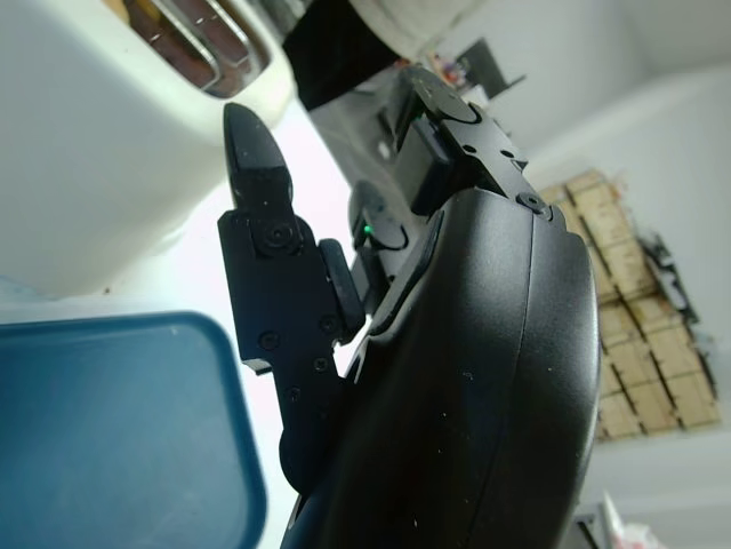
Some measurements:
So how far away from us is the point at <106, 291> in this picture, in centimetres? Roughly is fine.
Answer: I'd say 22 centimetres.
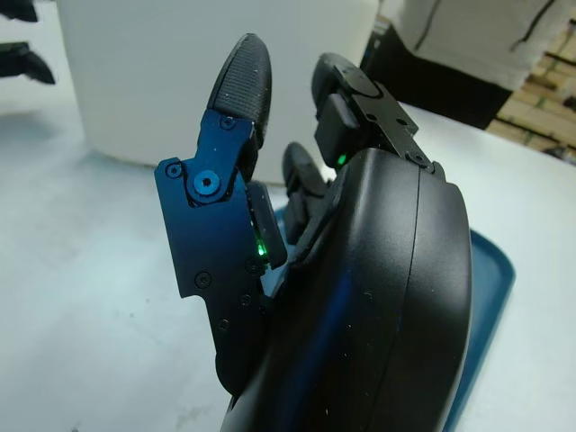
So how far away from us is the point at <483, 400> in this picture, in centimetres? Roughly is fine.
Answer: I'd say 19 centimetres.
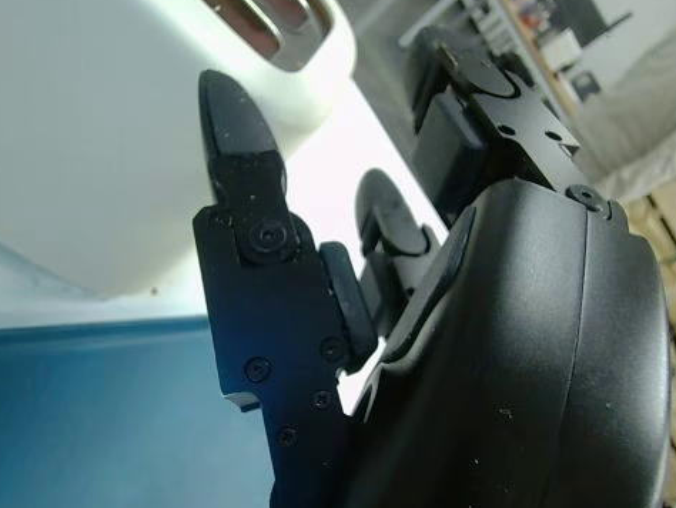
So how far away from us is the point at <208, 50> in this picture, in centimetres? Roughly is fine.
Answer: I'd say 14 centimetres.
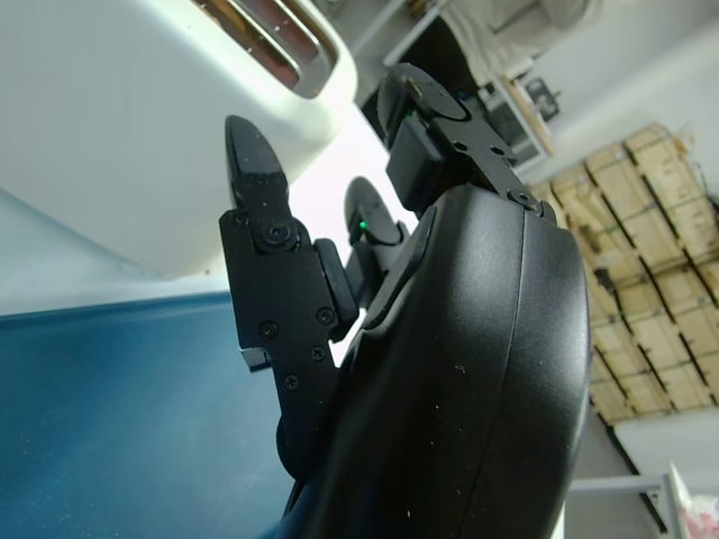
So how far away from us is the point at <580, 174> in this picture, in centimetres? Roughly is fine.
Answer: I'd say 272 centimetres.
